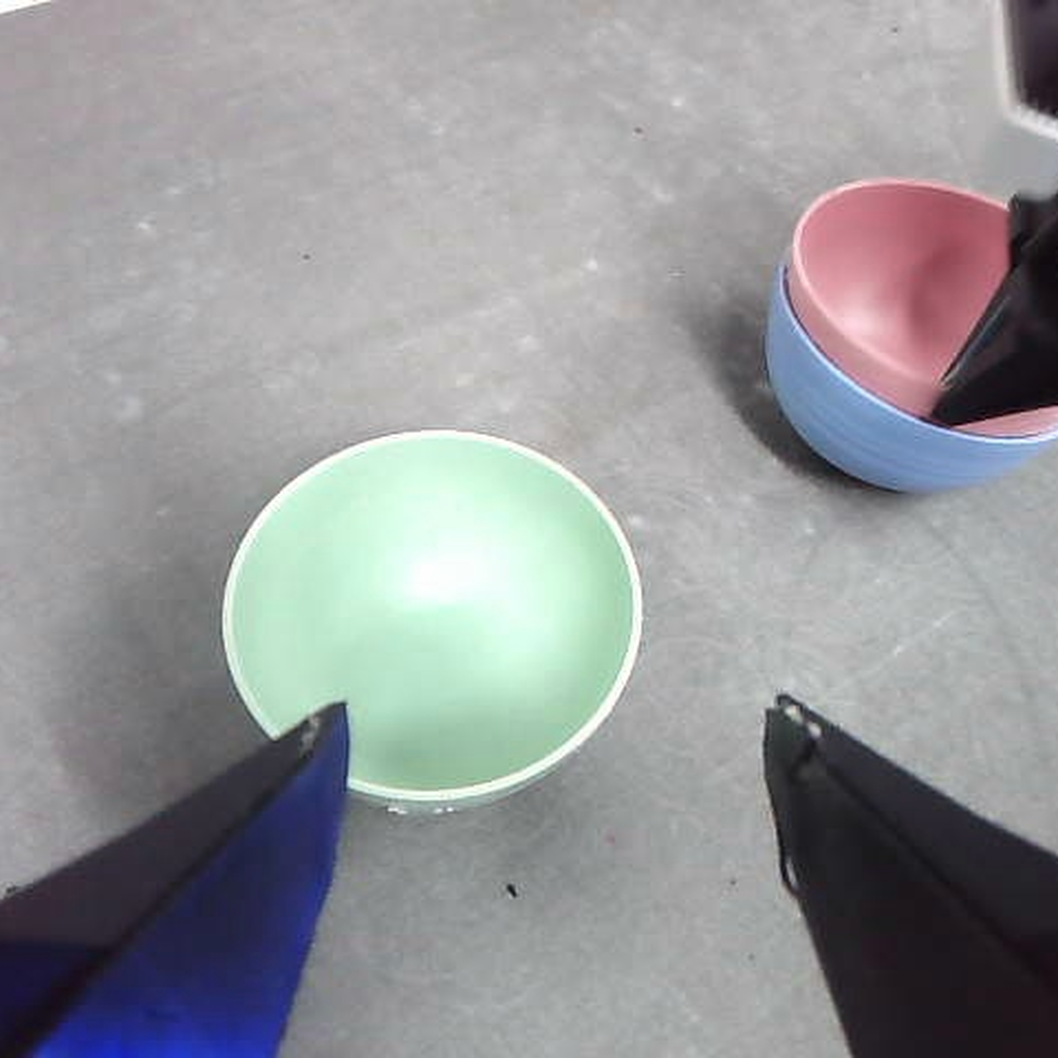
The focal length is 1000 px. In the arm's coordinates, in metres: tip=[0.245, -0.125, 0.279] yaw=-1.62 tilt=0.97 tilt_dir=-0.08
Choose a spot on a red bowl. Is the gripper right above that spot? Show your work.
Red bowl: pixel (900, 263)
Spot straight below the gripper: (524, 1051)
Gap right in the picture: about 0.177 m
Gap up in the picture: about 0.341 m
Picture right, in the arm's axes = (cos(yaw), sin(yaw)) = (cos(-1.62), sin(-1.62)) = (-0.049, -0.999)
Picture up, in the arm's axes = (-sin(yaw), cos(yaw)) = (0.999, -0.049)
Move = gap right * picture right + gap up * picture up = 0.177 * (-0.049, -0.999) + 0.341 * (0.999, -0.049) = (0.332, -0.194) m
Target = tip + move = (0.245, -0.125) + (0.332, -0.194) = (0.577, -0.319) m
Length of the move = sqrt(0.332^2 + (-0.194)^2) = 0.385 m
Lined up (within 0.02 m)? 0.385 >= 0.02, so no
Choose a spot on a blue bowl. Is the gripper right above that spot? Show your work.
Blue bowl: pixel (876, 441)
Spot straight below the gripper: (524, 1051)
Gap right in the picture: about 0.143 m
Gap up in the picture: about 0.224 m
Picture right, in the arm's axes = (cos(yaw), sin(yaw)) = (cos(-1.62), sin(-1.62)) = (-0.049, -0.999)
Picture up, in the arm's axes = (-sin(yaw), cos(yaw)) = (0.999, -0.049)
Move = gap right * picture right + gap up * picture up = 0.143 * (-0.049, -0.999) + 0.224 * (0.999, -0.049) = (0.217, -0.154) m
Target = tip + move = (0.245, -0.125) + (0.217, -0.154) = (0.462, -0.279) m
Length of the move = sqrt(0.217^2 + (-0.154)^2) = 0.266 m
Lined up (within 0.02 m)? 0.266 >= 0.02, so no
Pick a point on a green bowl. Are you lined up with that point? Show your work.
Green bowl: pixel (439, 583)
Spot straight below the gripper: (524, 1051)
Gap right in the picture: about -0.042 m
Gap up in the picture: about 0.176 m
Picture right, in the arm's axes = (cos(yaw), sin(yaw)) = (cos(-1.62), sin(-1.62)) = (-0.049, -0.999)
Picture up, in the arm's axes = (-sin(yaw), cos(yaw)) = (0.999, -0.049)
Move = gap right * picture right + gap up * picture up = -0.042 * (-0.049, -0.999) + 0.176 * (0.999, -0.049) = (0.178, 0.033) m
Target = tip + move = (0.245, -0.125) + (0.178, 0.033) = (0.423, -0.092) m
Length of the move = sqrt(0.178^2 + 0.033^2) = 0.181 m
Lined up (within 0.02 m)? 0.181 >= 0.02, so no
